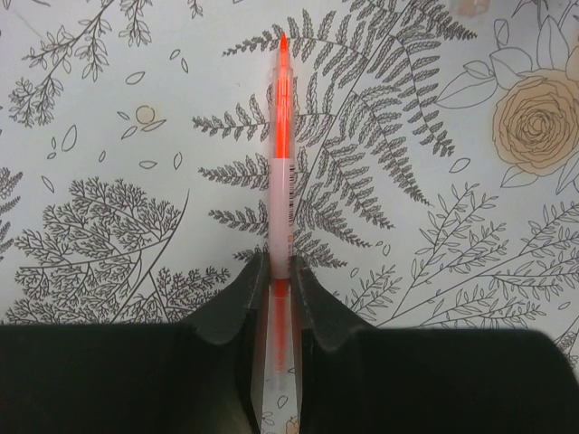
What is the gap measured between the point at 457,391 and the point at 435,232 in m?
0.133

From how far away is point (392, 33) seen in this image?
0.446 feet

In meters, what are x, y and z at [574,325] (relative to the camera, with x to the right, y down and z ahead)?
(0.136, 0.049, 0.163)

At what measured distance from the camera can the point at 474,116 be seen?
5.63 inches

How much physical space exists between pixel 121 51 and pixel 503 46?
148mm

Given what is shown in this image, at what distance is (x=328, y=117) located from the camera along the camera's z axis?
142 mm

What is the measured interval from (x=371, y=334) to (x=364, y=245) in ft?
0.401

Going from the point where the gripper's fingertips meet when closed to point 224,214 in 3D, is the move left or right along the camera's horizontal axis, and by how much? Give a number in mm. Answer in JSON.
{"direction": "left", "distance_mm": 23}

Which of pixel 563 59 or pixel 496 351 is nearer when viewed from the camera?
pixel 496 351

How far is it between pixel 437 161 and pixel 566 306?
0.093 m

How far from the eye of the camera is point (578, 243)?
6.10 inches

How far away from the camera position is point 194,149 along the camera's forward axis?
0.143m

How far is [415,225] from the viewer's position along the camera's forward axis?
0.152 meters

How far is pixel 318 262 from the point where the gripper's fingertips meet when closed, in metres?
0.018

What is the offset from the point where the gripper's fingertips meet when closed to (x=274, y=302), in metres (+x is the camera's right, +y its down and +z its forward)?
(-0.002, 0.018, 0.005)

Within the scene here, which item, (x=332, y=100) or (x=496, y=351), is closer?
(x=496, y=351)

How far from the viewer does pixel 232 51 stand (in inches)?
5.34

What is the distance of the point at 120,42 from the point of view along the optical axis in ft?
0.440

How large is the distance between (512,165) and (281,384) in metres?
0.140

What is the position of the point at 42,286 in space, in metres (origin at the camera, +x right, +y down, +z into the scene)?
(-0.104, 0.029, 0.153)

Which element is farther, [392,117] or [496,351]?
[392,117]

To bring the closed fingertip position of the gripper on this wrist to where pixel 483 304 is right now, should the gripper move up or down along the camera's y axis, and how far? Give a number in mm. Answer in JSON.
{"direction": "down", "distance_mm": 20}

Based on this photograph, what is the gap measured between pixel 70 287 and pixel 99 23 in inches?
4.28

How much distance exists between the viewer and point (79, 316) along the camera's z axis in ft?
0.513

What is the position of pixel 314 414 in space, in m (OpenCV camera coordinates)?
(0.006, 0.037, 0.068)
